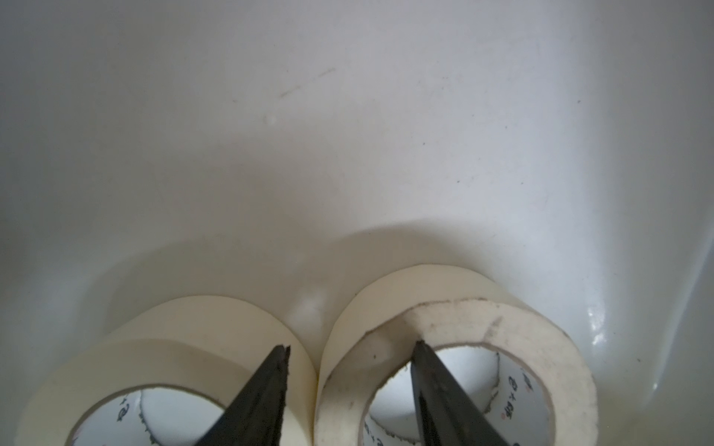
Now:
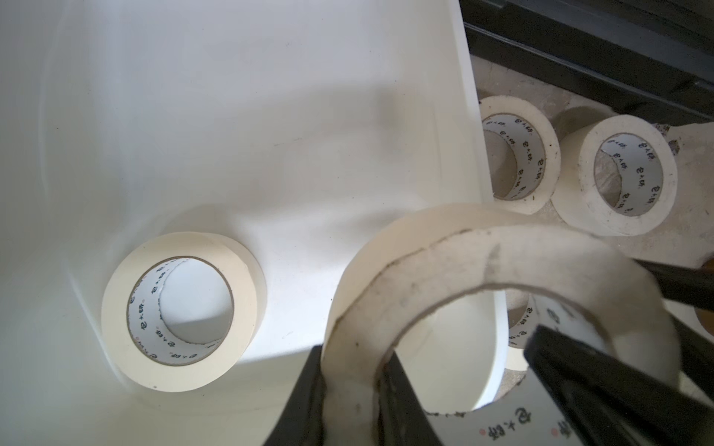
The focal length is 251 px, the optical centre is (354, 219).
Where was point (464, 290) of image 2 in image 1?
moved
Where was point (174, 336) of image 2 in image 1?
out of view
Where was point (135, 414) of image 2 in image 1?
out of view
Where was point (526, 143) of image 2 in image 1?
out of view
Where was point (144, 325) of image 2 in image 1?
out of view
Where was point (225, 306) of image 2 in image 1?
hidden
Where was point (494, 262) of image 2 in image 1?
moved
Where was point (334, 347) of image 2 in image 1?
moved
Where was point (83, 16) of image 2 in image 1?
out of view
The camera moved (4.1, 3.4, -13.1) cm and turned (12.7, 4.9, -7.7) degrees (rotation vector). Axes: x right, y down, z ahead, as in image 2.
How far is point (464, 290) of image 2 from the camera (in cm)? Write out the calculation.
In image 1: it moved, so can't triangulate
Depth ≈ 7.3 cm
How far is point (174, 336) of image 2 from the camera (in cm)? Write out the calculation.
In image 1: out of view, so can't triangulate
Depth ≈ 22.9 cm
